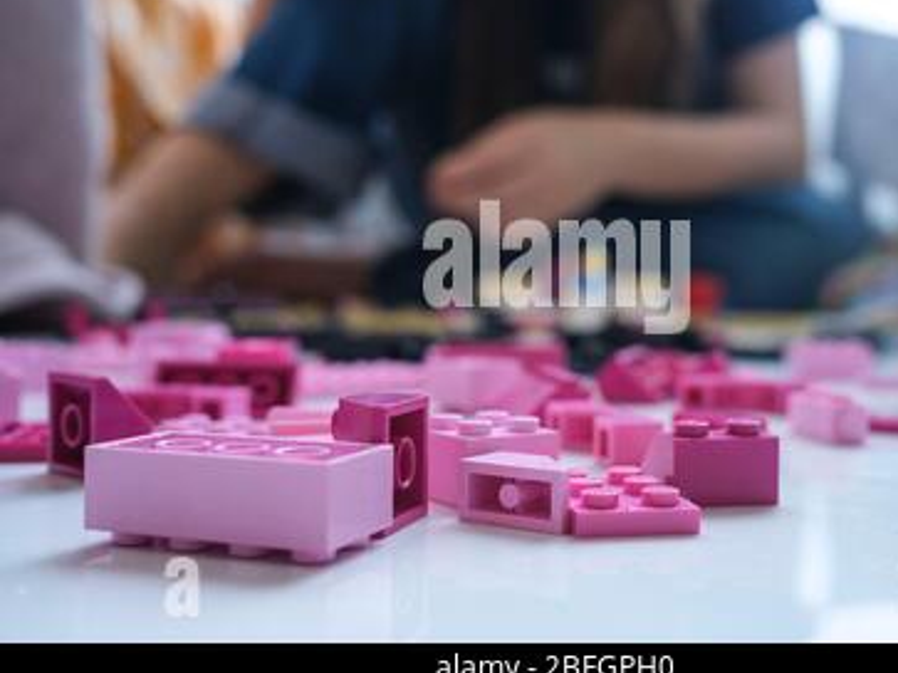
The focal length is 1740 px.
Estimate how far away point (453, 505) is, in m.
0.211
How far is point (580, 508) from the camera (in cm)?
20.7
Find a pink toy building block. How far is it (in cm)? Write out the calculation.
Pixel: (241, 493)
Opposite edges: (85, 488), (389, 498)
Size in the image = sqrt((389 - 85)**2 + (498 - 488)**2) = 304 px
Actual size ~ 3.5 cm
Depth = focal length * actual size / size in the image = 1740 * 3.5 / 304 = 20.0 cm
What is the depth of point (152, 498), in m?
0.202
